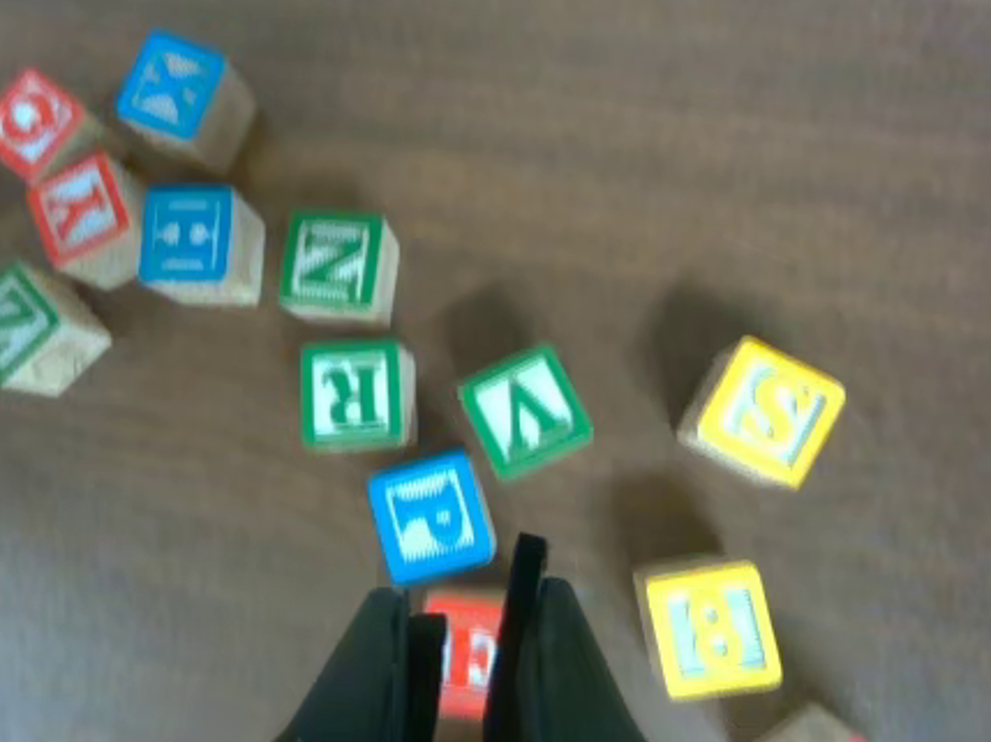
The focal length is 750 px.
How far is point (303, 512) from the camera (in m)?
0.252
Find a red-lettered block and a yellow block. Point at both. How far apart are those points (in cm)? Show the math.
Red-lettered block: at (470, 611), depth ~ 21.0 cm
Yellow block: at (708, 611), depth ~ 20.2 cm
Difference in the image plane ~ 6.4 cm
Depth difference = 21.0 - 20.2 = 0.8 cm
Distance = sqrt(difference in the image plane**2 + depth difference**2) = sqrt(6.4**2 + 0.8**2) = 6.4 cm
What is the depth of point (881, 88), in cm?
24.7
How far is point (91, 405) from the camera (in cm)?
26.8
